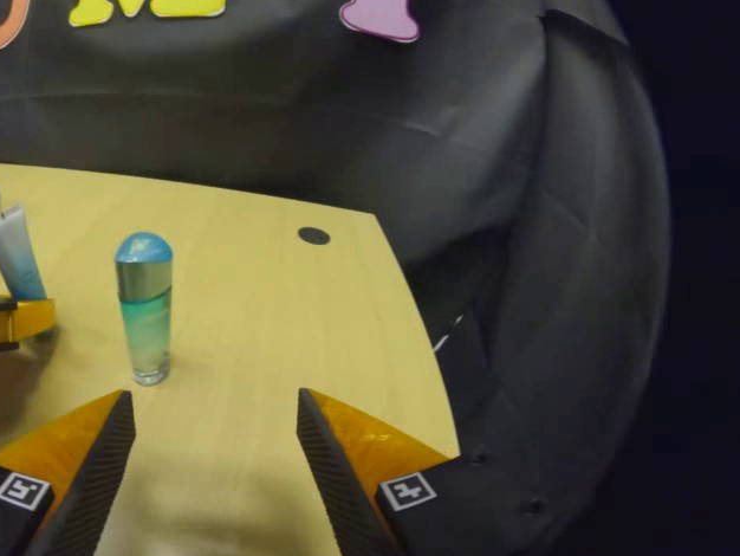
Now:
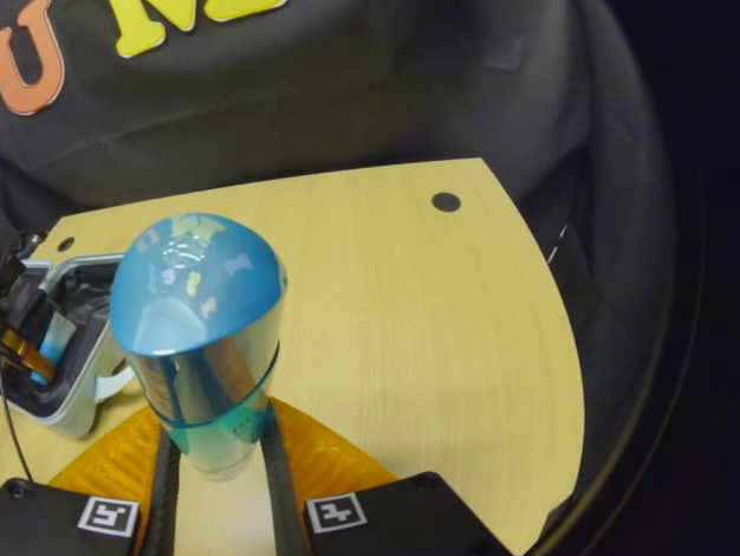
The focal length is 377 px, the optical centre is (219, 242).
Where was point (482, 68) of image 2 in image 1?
[391, 121]
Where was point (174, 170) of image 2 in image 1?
[68, 143]
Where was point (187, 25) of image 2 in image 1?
[131, 12]
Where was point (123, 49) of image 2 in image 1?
[73, 18]
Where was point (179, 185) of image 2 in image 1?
[67, 158]
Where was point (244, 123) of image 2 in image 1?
[144, 115]
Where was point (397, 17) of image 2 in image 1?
[322, 53]
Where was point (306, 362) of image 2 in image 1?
[80, 324]
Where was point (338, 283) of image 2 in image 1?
hidden
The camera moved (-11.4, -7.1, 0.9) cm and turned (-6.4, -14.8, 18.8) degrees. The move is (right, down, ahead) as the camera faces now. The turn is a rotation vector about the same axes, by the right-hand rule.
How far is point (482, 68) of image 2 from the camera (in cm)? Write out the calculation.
In image 1: (391, 121)
Lens distortion: too large to triangulate
Depth ≈ 45.6 cm
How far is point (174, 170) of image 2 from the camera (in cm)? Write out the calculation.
In image 1: (68, 143)
Lens distortion: too large to triangulate
Depth ≈ 79.9 cm
